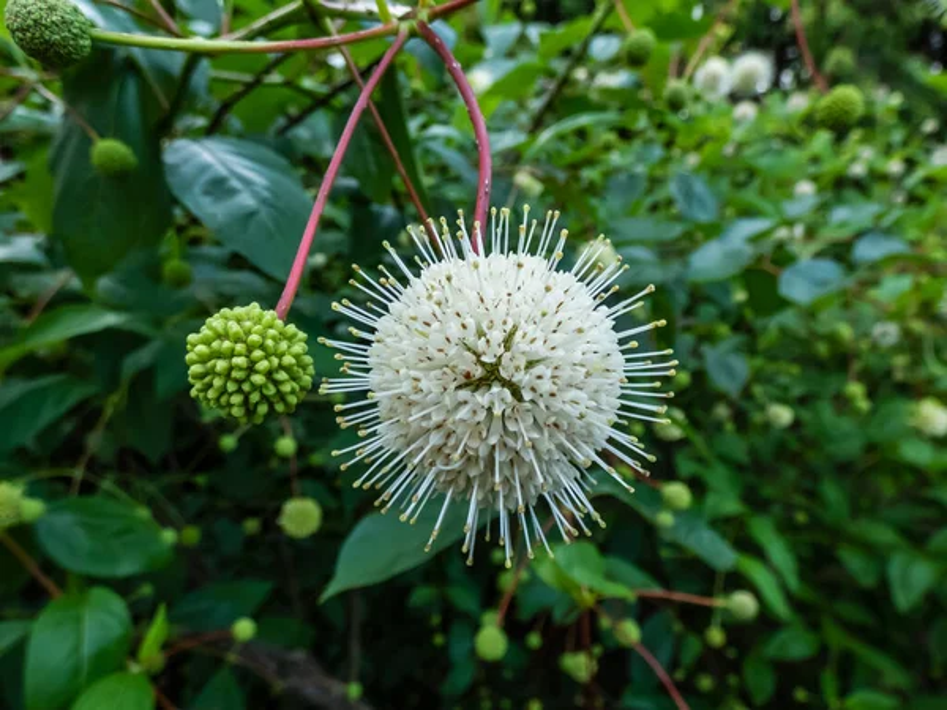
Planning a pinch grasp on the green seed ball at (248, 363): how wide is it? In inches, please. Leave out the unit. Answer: 0.5
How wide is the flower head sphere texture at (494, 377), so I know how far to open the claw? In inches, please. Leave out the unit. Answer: 1.5
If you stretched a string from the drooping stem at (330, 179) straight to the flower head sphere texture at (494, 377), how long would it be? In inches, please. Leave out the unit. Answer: 1.1
